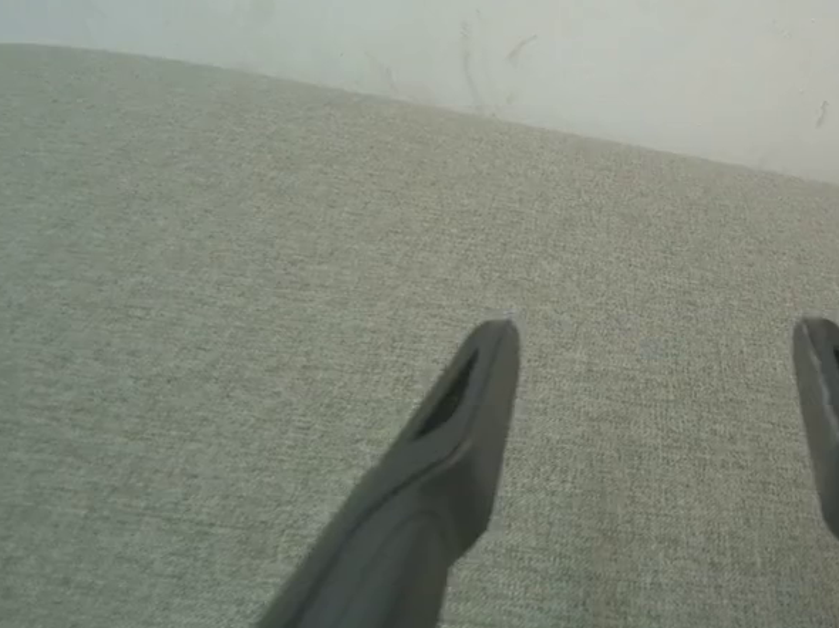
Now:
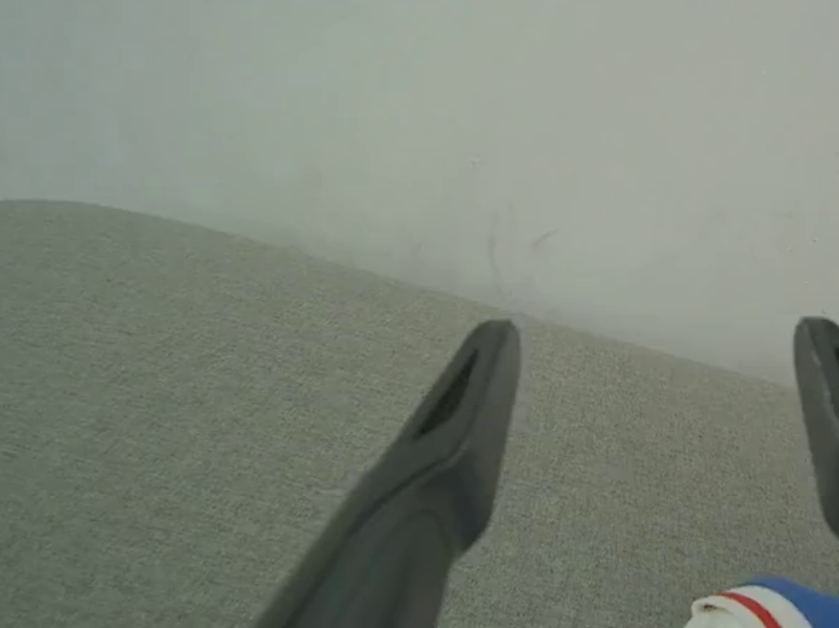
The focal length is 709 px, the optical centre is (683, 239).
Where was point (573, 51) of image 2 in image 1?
out of view
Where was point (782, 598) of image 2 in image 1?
hidden
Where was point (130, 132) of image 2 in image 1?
out of view
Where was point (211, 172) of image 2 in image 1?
[152, 7]
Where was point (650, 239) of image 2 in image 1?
[634, 35]
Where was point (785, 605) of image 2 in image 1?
hidden
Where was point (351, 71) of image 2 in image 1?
out of view
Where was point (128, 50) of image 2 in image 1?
out of view
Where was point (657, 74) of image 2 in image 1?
out of view
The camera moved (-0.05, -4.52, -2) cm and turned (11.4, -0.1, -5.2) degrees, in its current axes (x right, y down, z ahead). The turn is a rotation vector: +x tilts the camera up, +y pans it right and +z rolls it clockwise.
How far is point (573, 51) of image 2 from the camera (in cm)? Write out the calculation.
In image 1: out of view, so can't triangulate
Depth by eye ~ 47.9 cm
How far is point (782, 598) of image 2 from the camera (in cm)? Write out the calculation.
In image 1: hidden, so can't triangulate
Depth by eye ~ 21.5 cm
